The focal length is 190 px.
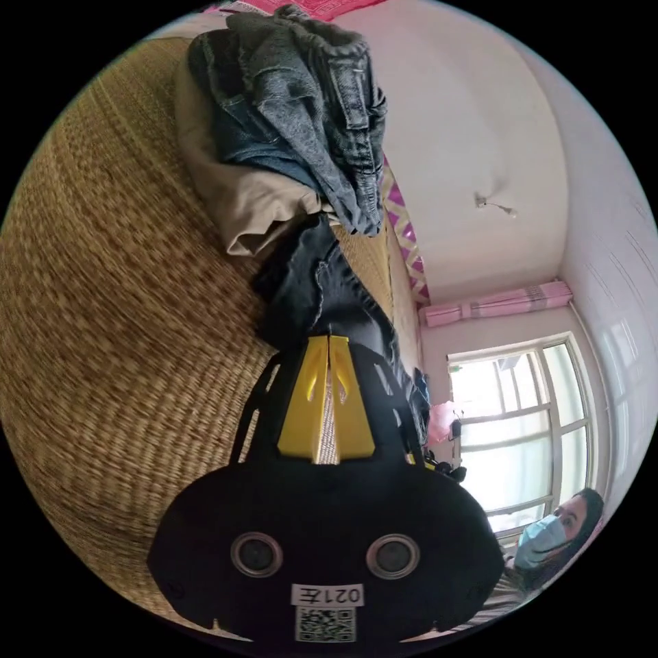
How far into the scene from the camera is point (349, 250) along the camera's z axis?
0.383 metres

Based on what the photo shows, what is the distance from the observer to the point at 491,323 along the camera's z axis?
2027 mm

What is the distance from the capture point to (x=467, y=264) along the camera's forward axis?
6.645 ft

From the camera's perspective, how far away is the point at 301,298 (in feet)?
0.608

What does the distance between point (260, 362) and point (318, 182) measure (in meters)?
0.208

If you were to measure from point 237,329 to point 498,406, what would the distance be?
277.2 cm

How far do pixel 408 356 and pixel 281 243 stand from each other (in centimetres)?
97.6

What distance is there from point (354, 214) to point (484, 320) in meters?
2.746

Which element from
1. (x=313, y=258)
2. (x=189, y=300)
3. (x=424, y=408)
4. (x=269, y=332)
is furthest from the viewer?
(x=424, y=408)

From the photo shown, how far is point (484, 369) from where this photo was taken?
2.022 meters

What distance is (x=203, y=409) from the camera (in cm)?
10.3

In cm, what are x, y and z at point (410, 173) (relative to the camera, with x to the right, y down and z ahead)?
(77.5, -156.7, 137.2)

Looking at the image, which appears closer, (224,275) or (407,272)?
(224,275)

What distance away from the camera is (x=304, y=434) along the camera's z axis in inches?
2.63

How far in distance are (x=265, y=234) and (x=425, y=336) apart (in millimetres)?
2683

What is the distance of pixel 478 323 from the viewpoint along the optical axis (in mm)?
2140

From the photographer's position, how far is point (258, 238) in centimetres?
14.4

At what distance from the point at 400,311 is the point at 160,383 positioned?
3.463ft

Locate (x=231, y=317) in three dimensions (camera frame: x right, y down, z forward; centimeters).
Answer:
(-7.5, -1.3, 13.4)

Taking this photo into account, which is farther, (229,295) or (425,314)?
(425,314)

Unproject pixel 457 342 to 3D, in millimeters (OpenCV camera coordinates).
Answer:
(1640, 88, 2186)

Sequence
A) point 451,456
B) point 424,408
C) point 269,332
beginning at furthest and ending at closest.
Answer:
point 451,456 > point 424,408 > point 269,332
